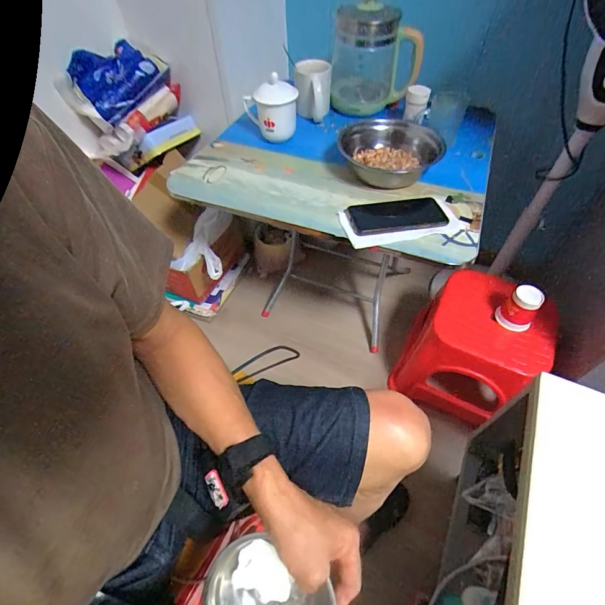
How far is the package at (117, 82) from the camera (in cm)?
79.4
